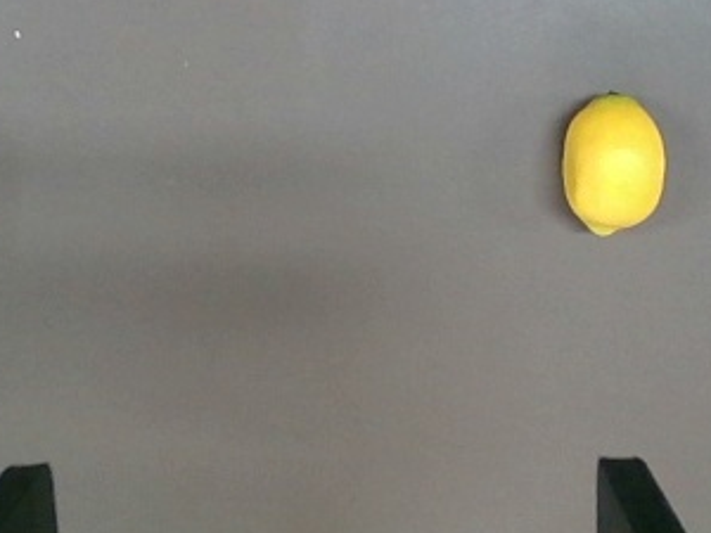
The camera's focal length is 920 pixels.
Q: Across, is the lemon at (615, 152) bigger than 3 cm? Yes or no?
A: yes
